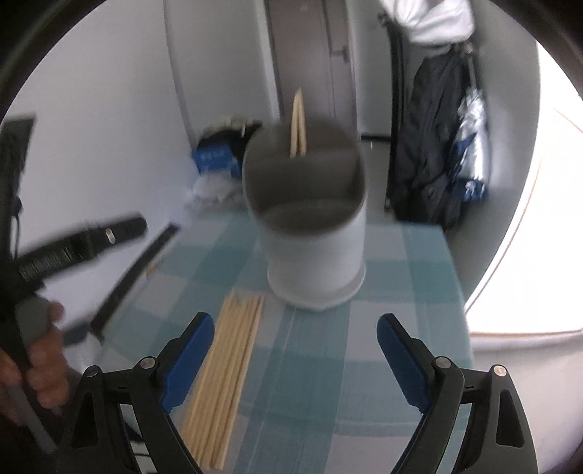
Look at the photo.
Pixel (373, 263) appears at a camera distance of 280 millimeters.
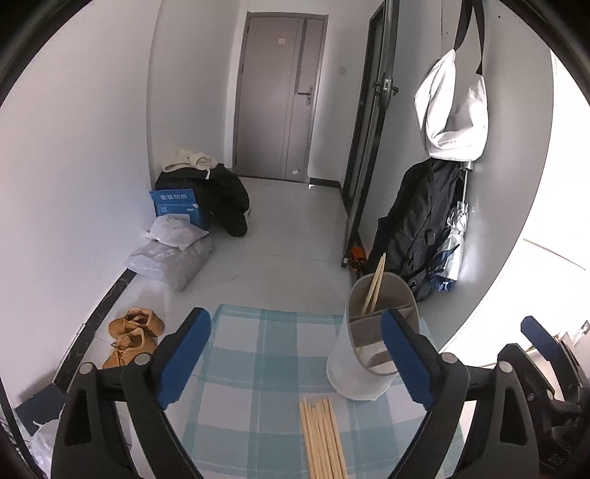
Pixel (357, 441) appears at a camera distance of 234 millimeters.
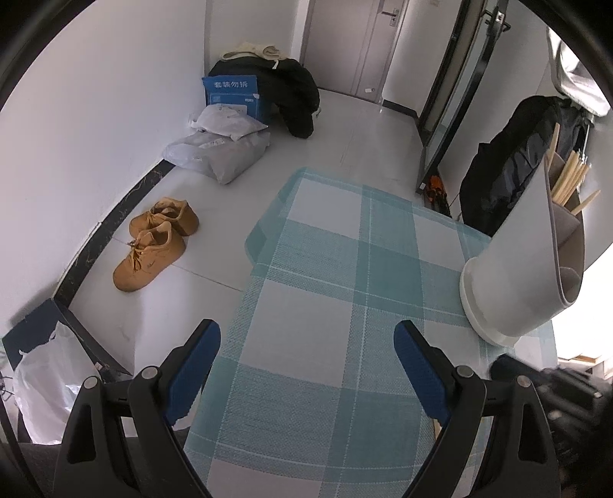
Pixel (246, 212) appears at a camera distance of 807 millimeters.
